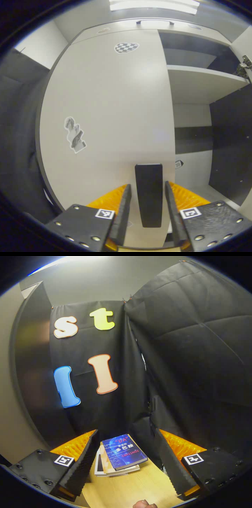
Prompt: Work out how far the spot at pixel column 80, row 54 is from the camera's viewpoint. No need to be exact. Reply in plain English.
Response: The distance from the camera to the spot at pixel column 80, row 54 is 21 centimetres.

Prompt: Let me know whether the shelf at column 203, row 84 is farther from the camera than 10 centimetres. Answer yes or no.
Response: Yes

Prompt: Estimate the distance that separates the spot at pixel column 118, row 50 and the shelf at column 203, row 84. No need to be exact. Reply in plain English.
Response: distance from the spot at pixel column 118, row 50 to the shelf at column 203, row 84 is roughly 23 centimetres

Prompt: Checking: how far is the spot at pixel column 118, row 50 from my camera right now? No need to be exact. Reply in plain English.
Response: The distance between the camera and the spot at pixel column 118, row 50 comes out to 19 centimetres.

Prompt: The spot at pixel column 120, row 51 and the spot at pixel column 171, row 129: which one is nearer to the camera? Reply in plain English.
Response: Of the spot at pixel column 120, row 51 and the spot at pixel column 171, row 129, the one in front from the camera's view is the spot at pixel column 171, row 129.

